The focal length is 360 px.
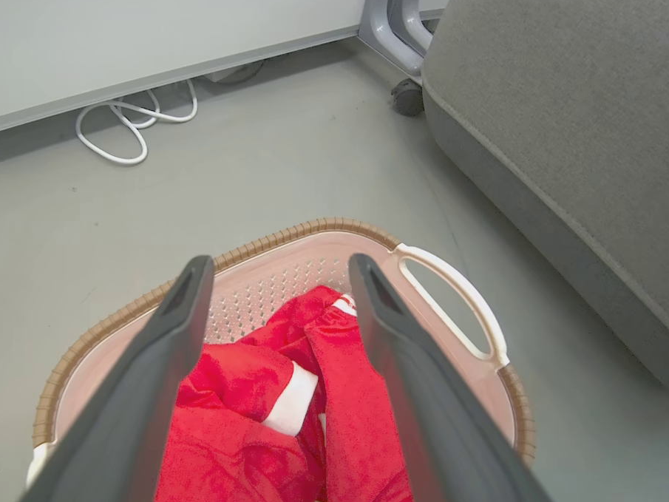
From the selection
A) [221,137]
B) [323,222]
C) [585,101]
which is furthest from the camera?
[221,137]

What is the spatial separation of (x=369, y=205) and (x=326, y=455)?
13.15 inches

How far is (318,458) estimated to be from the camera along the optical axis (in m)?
0.298

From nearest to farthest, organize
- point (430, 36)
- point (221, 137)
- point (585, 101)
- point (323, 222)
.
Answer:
point (323, 222), point (585, 101), point (221, 137), point (430, 36)

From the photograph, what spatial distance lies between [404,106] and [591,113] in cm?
34.8

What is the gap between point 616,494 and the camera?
375 mm

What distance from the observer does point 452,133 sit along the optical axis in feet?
1.650

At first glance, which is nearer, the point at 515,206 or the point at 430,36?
the point at 515,206

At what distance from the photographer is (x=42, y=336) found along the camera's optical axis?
35.9cm

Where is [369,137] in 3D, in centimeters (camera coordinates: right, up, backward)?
(5.9, 19.0, -60.7)

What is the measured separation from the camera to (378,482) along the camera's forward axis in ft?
0.843

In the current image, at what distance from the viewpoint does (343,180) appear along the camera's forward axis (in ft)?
1.796

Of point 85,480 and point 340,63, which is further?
point 340,63

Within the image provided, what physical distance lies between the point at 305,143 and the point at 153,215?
263mm

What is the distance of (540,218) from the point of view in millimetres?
431

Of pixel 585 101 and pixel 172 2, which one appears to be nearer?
pixel 585 101

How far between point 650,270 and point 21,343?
2.056 feet

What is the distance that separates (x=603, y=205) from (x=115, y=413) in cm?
42.3

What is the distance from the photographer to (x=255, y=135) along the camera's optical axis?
0.570 meters

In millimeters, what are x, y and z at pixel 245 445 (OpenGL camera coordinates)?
(-65, -143, -261)

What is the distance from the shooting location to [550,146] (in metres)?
0.383

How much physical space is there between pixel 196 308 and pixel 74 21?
1.640ft

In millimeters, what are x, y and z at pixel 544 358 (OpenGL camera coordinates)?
(241, -123, -444)
